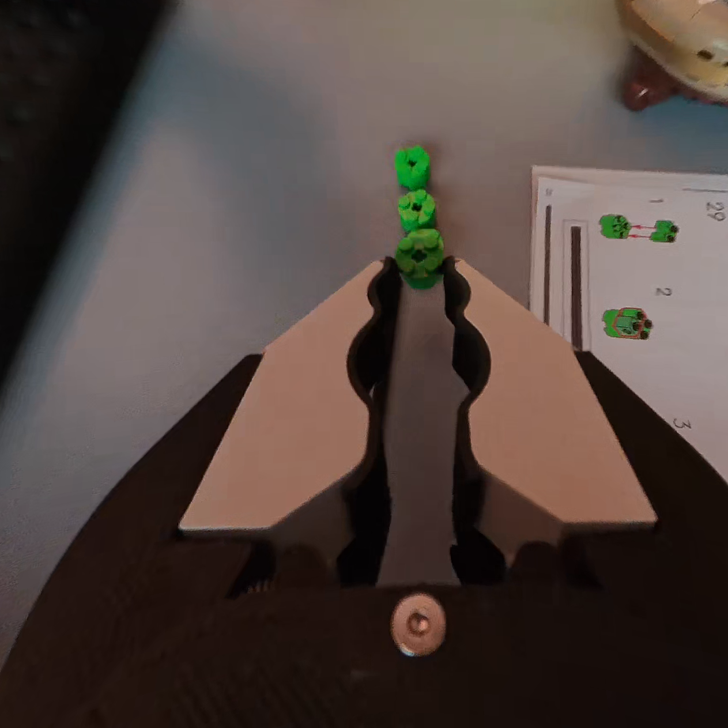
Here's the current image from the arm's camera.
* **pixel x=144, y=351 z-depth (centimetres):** 20.3
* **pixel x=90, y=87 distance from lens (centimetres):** 22.9
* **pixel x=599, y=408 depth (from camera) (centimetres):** 7.8
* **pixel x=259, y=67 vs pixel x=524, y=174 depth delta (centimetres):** 4.6
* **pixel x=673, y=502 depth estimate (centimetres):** 6.4
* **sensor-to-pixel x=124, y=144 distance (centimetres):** 23.8
